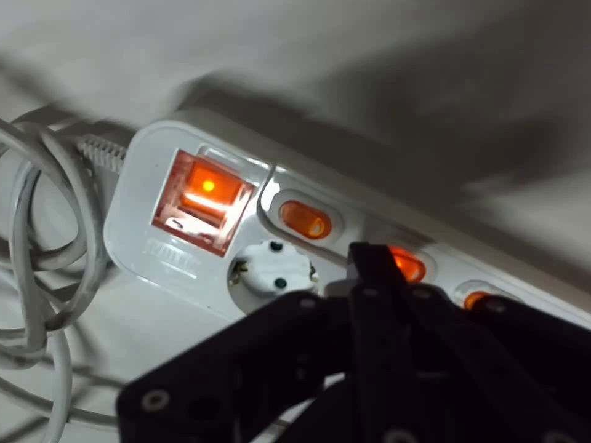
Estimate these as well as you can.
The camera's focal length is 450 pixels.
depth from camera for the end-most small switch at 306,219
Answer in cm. Maybe 18 cm.
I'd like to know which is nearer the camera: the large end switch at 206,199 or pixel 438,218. Going with the large end switch at 206,199.
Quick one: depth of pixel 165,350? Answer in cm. About 26 cm from the camera.
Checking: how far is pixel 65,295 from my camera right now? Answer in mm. That's 250 mm.
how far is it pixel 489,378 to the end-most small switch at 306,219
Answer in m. roughly 0.10 m
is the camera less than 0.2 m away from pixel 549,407 yes
